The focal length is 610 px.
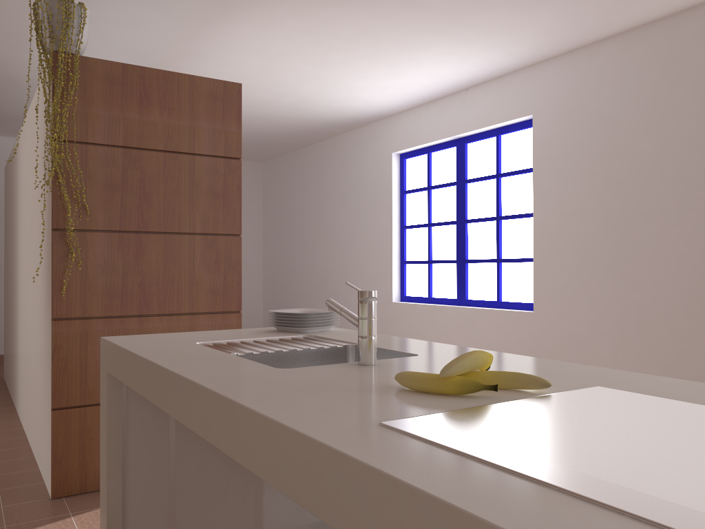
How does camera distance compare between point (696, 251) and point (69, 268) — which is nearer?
point (69, 268)

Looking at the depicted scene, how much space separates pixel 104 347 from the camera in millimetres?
1945

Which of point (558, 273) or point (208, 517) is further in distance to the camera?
point (558, 273)

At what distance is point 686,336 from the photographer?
348 cm

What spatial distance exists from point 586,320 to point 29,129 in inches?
145

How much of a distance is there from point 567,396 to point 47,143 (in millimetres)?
2524

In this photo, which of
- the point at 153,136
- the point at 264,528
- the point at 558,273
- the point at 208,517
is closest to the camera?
the point at 264,528

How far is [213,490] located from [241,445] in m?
0.31

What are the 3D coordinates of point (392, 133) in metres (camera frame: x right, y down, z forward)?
(0.38, -1.26, 5.87)

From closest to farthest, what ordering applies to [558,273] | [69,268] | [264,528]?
[264,528], [69,268], [558,273]

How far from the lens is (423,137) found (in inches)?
215

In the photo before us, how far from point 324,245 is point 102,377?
16.6ft

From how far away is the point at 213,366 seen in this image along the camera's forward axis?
1383 mm

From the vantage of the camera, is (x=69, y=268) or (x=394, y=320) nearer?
(x=69, y=268)

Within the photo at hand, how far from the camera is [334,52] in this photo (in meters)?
4.16

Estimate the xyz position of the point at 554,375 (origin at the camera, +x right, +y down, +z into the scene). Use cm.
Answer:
(42, 23, 126)

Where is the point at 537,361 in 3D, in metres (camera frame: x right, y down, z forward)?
(0.44, 0.23, 1.46)

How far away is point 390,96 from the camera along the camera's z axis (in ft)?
17.1

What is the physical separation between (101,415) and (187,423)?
3.01 feet

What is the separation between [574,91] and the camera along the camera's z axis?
13.5ft

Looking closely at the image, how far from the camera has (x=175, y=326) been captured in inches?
118

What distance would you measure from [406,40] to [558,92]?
3.77 ft

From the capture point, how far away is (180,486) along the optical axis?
1425 millimetres
